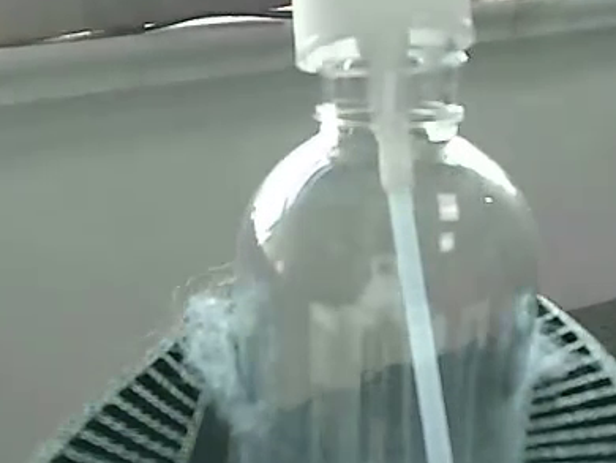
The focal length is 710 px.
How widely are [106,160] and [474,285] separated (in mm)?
354

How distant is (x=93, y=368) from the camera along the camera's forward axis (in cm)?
45.1

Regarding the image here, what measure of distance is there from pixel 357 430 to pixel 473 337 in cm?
2.1

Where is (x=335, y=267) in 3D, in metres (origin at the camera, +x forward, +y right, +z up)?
(0.100, 0.004, -0.005)

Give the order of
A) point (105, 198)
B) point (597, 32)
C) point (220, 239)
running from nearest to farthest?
1. point (105, 198)
2. point (220, 239)
3. point (597, 32)

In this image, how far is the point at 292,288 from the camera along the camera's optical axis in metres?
0.103

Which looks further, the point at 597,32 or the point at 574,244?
the point at 574,244

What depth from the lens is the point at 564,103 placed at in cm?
55.6

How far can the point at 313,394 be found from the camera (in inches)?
4.13

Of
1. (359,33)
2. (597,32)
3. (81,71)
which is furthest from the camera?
(597,32)

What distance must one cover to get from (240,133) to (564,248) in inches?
11.89

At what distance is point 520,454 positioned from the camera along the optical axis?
0.093 meters

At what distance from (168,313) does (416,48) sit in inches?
15.37

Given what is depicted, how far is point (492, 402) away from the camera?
0.101 meters

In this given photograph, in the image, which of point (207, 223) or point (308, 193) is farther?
point (207, 223)

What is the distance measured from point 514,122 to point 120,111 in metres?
0.294

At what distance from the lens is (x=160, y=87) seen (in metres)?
0.421

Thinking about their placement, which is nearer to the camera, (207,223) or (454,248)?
(454,248)

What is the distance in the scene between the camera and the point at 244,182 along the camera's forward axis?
46.1 centimetres

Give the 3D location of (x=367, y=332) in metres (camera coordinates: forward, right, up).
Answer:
(0.100, 0.008, -0.014)

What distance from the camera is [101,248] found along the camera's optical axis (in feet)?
1.421

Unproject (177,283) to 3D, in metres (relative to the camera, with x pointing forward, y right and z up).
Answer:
(0.460, -0.084, -0.034)

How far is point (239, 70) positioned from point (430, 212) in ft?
1.052
